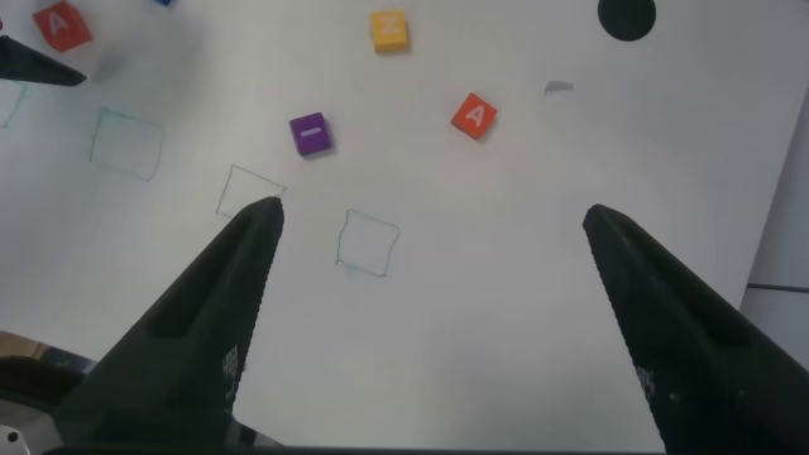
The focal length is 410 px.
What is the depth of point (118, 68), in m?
0.36
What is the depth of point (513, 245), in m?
0.38
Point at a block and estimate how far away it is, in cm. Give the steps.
Pixel: (388, 23)
Opposite edges: (371, 32), (405, 29)
Apparent size = √((405 - 371)² + (32 - 29)²) = 34 px
Actual size ≈ 3.0 cm
Depth = focal length × actual size / apparent size = 410 × 3.0 / 34 = 36.2 cm
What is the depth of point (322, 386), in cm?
36.6
